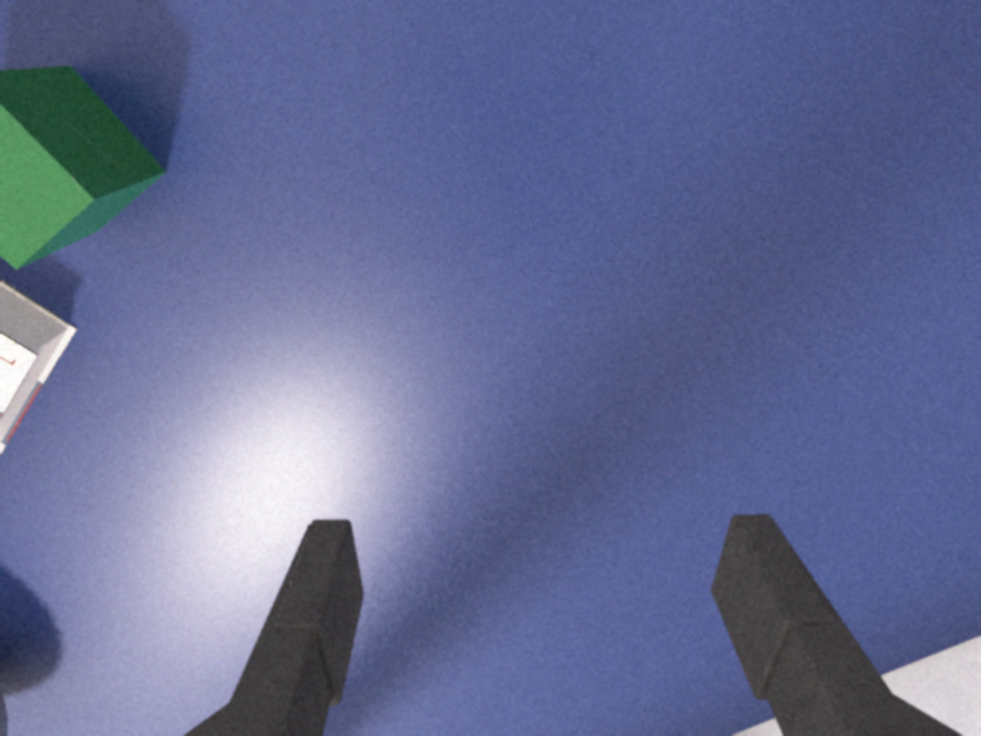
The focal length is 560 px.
What is the depth gap between the gripper fingertips and the block at (62, 163), along the approach direction only? -> 80mm
Forward gap along the gripper's pointing direction between gripper tips and pixel (885, 356)? -> 104mm
tool tip to pixel (546, 522), distance please -> 151mm
How far vertically does the block at (62, 163) sit from the gripper's forward line, in the gripper's own frame? -> 59mm up
